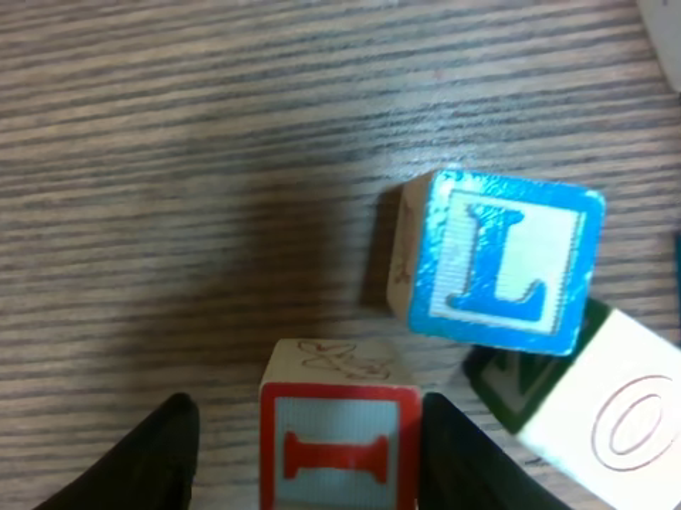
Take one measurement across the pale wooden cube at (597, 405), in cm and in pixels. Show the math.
Actual span ~ 2.9 cm
Opposite edges: (556, 465), (649, 331)
Span in pixels = sqrt((649 - 556)**2 + (465 - 331)**2) = 163 px
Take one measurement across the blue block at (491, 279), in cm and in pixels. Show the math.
Actual span ~ 2.9 cm
Opposite edges: (481, 343), (507, 178)
Span in pixels = sqrt((507 - 481)**2 + (343 - 178)**2) = 167 px
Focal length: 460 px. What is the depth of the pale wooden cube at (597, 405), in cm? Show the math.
Depth = focal length * actual span / span in pixels = 460 * 2.9 / 163 = 8.2 cm
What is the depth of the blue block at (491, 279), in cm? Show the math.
Depth = focal length * actual span / span in pixels = 460 * 2.9 / 167 = 8.0 cm
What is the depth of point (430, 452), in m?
0.082
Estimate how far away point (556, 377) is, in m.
0.081
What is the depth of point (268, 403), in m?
0.083
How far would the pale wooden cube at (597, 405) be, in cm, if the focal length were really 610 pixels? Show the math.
Depth = focal length * actual span / span in pixels = 610 * 2.9 / 163 = 10.9 cm
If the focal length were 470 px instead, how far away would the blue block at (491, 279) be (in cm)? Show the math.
Depth = focal length * actual span / span in pixels = 470 * 2.9 / 167 = 8.2 cm
